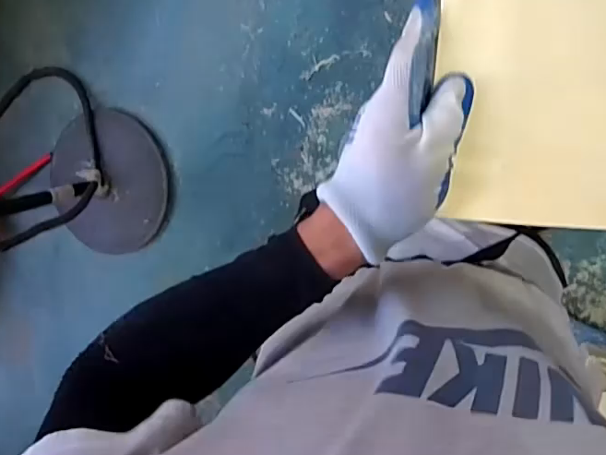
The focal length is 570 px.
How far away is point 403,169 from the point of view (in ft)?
1.068

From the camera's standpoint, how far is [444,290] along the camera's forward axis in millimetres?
407

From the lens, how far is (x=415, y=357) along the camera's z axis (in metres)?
0.295

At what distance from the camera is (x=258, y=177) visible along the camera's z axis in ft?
4.866

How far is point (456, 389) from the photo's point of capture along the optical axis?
27.9 centimetres
